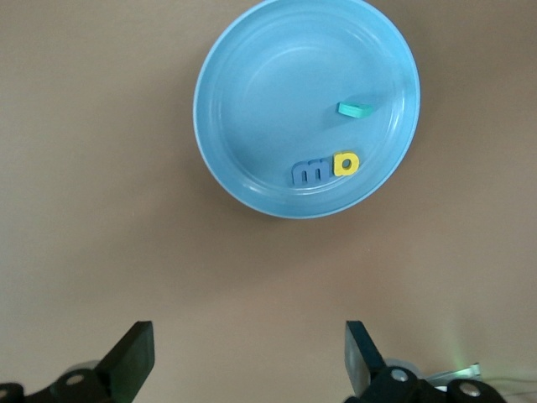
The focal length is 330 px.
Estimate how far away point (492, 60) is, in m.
0.289
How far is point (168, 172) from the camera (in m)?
0.319
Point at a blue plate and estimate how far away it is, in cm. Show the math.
Position in the image: (297, 63)
Opposite edges: (194, 109), (419, 109)
Size in the image = 419 - 194 = 225 px
Actual size ~ 19.3 cm
Depth = focal length * actual size / size in the image = 330 * 19.3 / 225 = 28.3 cm
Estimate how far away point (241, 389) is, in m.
0.506
